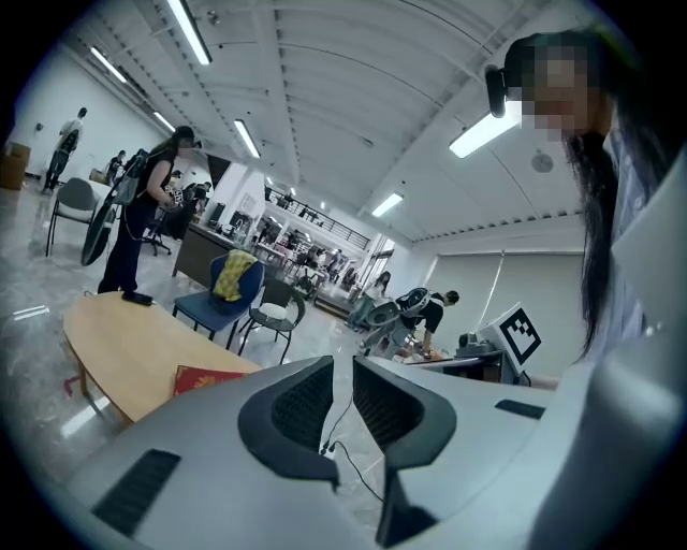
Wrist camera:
Can you tell if point <280, 302> is closer to the camera than point <398, 273>?
Answer: yes
Range to point <264, 259> in m? Just the number.
Answer: 4.20
In this picture, how far from the camera is point <349, 278> in m? Just the number.
Answer: 4.45
What's the distance from my viewpoint to point <378, 223> in m? Just the number.
Answer: 4.32
What depth would a depth sensor at the camera report for point <463, 287> in m? Just the number.
Answer: 2.68
Report the depth value at point <286, 290>. In m, please. Just the number.
Answer: 1.59
